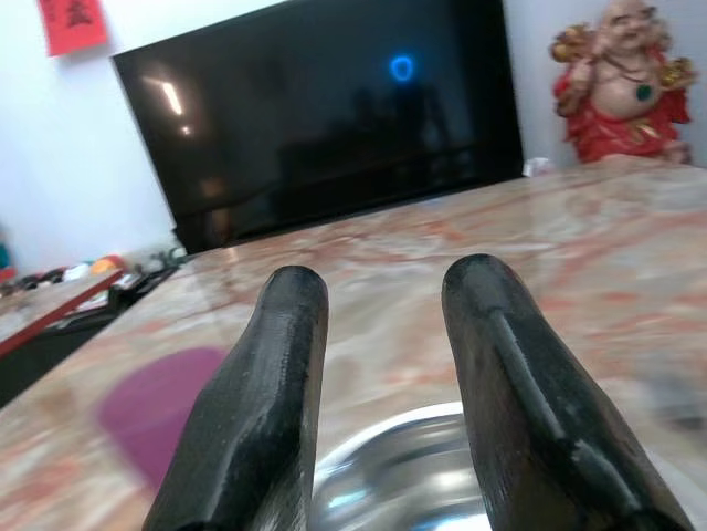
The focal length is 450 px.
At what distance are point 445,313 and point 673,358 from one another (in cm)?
25.3

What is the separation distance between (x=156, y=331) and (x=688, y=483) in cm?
54.7

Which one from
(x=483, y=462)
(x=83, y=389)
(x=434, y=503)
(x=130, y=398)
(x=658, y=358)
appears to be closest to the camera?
(x=483, y=462)

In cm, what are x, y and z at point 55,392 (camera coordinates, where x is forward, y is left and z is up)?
(47.0, 32.0, -13.8)

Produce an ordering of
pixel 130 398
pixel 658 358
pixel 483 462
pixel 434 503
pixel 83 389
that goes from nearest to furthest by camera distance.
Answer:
pixel 483 462 < pixel 434 503 < pixel 130 398 < pixel 658 358 < pixel 83 389

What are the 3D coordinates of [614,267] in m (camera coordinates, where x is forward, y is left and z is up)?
(0.410, -0.243, -0.004)

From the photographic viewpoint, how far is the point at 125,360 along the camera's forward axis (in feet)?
1.650

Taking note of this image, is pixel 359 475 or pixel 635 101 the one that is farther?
pixel 635 101

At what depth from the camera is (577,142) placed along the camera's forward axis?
115.6 centimetres

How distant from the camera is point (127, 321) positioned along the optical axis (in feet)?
2.091

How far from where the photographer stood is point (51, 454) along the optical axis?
13.99 inches

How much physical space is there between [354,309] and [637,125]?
3.295ft

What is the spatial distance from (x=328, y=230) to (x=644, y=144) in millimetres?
835

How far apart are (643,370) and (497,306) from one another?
10.04 inches

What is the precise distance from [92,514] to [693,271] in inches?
19.06

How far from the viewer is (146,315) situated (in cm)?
63.6

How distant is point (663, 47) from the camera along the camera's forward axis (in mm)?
1062

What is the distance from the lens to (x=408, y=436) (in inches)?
7.95

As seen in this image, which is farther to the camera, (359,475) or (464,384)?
(359,475)

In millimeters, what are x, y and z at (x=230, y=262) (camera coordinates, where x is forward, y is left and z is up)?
(797, 224, 0)

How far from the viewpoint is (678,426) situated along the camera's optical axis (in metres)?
0.226

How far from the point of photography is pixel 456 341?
0.096 meters

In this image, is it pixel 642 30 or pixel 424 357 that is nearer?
pixel 424 357
